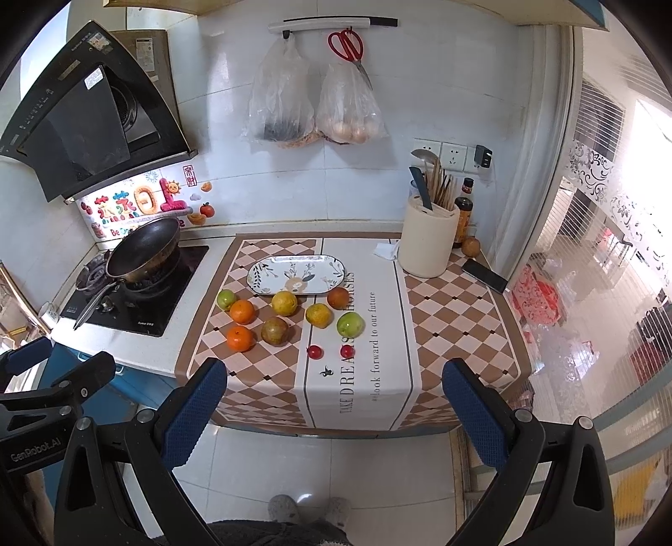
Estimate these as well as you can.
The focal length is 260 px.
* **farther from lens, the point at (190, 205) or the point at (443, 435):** point at (443, 435)
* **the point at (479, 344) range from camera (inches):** 22.0
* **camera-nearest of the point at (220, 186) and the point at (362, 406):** point at (362, 406)
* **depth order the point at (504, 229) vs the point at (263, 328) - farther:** point at (504, 229)
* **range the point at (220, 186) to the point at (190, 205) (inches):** 6.3
